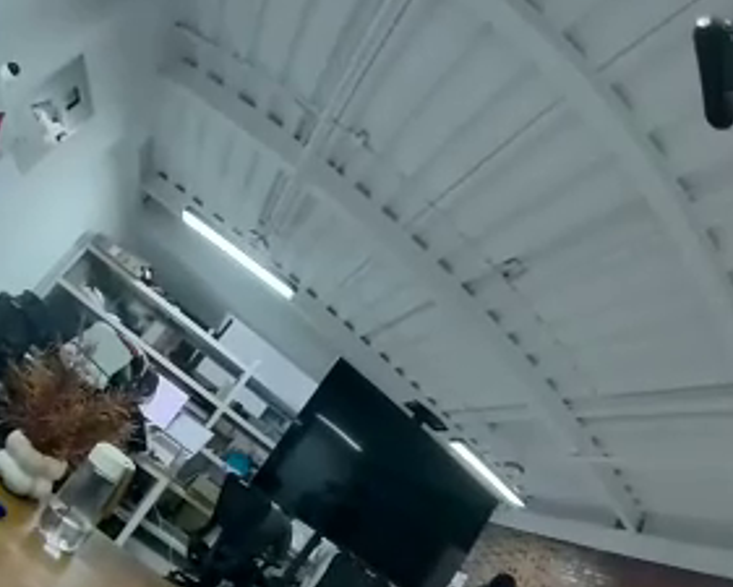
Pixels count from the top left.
1. Pixel 157,251: more than 200 cm from the lens or not?
yes
2. Find the real distance, not the image one, between the jar at 61,530 and pixel 147,254. Answer in centimeters. No need to be exact.
410 cm
3. the depth at the jar at 61,530 in centimeters? No need to be exact.
35 cm
4. Depth to pixel 199,489, please. Answer in centimeters. No need to be exact.
290 cm
5. Which is farther out, pixel 61,150 or pixel 103,241?
pixel 103,241
6. Camera distance of pixel 468,324 in centimeters? No need to be exact.
289 cm
7. Need depth of pixel 507,358 from the camera. Answer in centimeters. No need to be exact.
294 cm
8. how far apart pixel 199,489 and pixel 507,358
Answer in centimeters. No need to be exact.
275 cm
